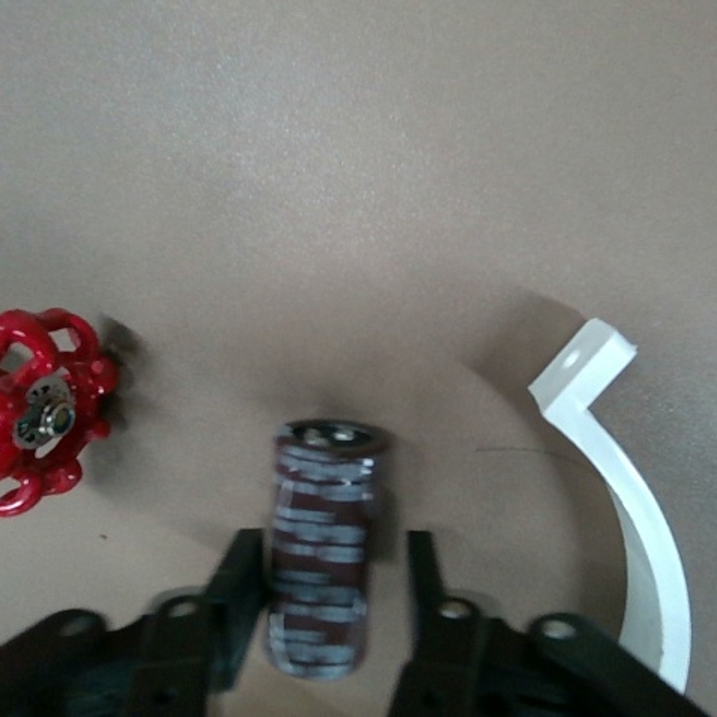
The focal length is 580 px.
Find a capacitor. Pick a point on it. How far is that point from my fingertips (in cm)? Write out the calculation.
Where the fingertips would meet: at (333, 583), depth ≈ 16.4 cm
Capacitor: at (329, 460), depth ≈ 13.6 cm
Forward = object depth - fingertip depth = 13.6 - 16.4 = -2.8 cm
Right of the fingertips ≈ 0.1 cm
Down from the fingertips ≈ -3.9 cm
Straight-line distance = √(forward² + right² + down²) = √((-2.8)² + 0.1² + (-3.9)²) = 4.8 cm
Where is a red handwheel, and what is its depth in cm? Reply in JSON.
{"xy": [36, 409], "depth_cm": 13.5}
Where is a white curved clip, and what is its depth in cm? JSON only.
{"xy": [657, 630], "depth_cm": 14.5}
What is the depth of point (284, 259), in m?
0.16
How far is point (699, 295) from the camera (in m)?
0.15
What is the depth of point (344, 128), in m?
0.15
